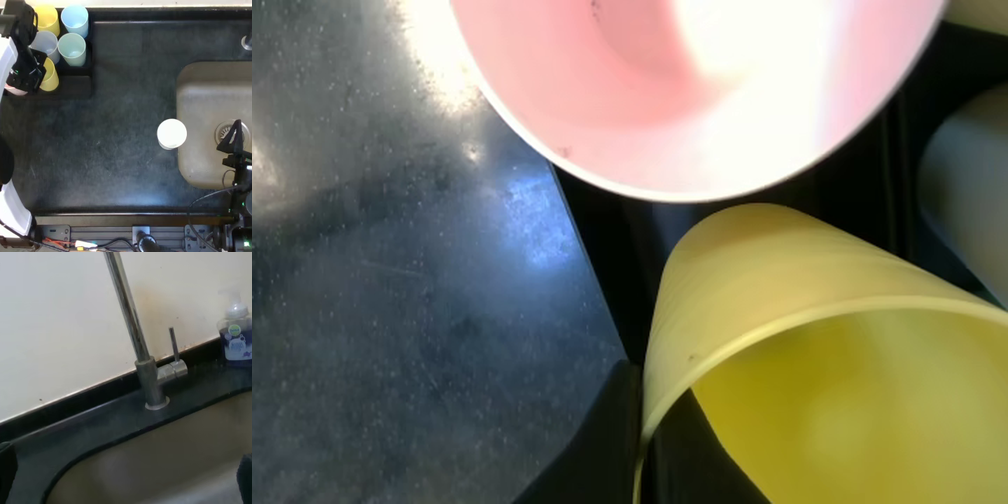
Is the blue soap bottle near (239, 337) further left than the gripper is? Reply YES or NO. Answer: NO
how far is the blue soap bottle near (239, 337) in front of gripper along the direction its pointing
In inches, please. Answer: 15.1
